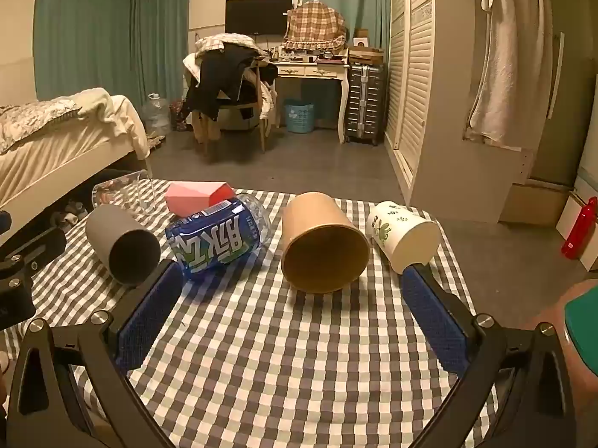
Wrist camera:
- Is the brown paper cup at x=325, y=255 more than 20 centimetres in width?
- Nope.
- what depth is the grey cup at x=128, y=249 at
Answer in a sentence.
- Seen from the camera, the grey cup at x=128, y=249 lies at a depth of 28.5 centimetres.
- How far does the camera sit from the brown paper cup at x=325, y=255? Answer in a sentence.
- Relative to the camera, the brown paper cup at x=325, y=255 sits at a depth of 30.9 centimetres.
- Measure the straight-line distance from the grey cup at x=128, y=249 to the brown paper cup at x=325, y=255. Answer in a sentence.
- The distance of the grey cup at x=128, y=249 from the brown paper cup at x=325, y=255 is about 25.2 centimetres.
